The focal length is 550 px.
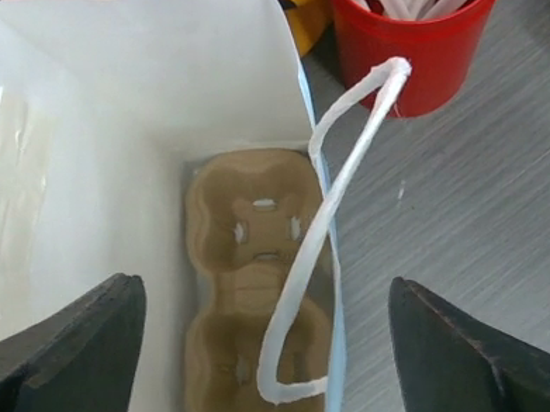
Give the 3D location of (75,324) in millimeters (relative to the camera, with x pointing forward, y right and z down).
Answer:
(105, -38, 23)

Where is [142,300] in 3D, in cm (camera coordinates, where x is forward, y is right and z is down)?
(15.1, -3.6, 2.6)

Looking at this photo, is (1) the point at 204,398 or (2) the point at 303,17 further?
(2) the point at 303,17

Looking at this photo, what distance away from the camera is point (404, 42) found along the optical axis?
325 mm

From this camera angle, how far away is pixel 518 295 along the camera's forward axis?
409mm

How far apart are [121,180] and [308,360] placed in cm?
18.8

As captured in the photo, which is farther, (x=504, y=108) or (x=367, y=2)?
(x=504, y=108)

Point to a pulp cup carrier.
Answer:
(228,211)

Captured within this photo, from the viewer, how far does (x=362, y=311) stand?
42.8cm

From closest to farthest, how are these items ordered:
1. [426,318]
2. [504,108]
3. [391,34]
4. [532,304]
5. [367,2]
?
[426,318], [391,34], [367,2], [532,304], [504,108]

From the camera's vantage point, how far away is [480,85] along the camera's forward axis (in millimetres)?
443

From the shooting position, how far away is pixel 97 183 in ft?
0.999

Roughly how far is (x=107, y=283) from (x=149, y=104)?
7.78 inches

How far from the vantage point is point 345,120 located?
457mm

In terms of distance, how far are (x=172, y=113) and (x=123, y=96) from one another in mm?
36

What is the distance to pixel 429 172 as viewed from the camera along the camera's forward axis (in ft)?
1.436

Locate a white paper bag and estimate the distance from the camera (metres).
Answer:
(40, 162), 0.253 metres

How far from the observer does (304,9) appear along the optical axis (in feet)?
1.379

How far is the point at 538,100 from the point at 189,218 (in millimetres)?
288
